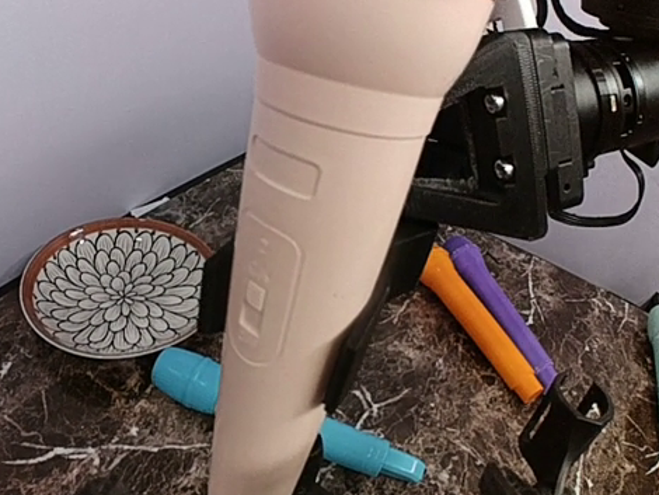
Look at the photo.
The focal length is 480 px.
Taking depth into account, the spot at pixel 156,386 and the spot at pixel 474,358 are 32.5 cm apart.
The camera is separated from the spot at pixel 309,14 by 6.7 cm.
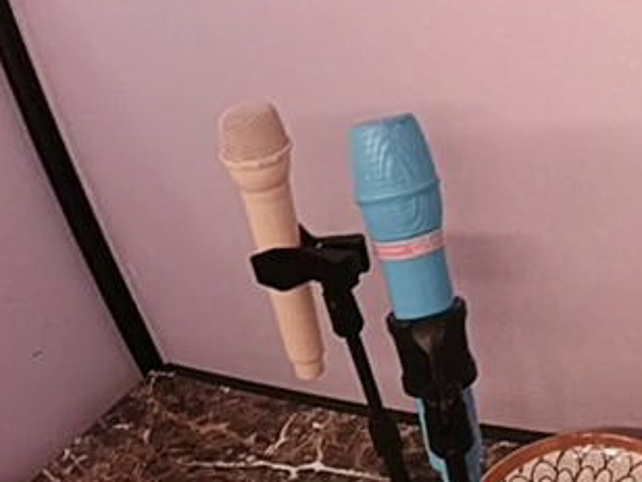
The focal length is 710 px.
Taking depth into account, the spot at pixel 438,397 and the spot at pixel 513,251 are 29.1 cm apart.
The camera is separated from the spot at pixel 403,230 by 35.7 cm.
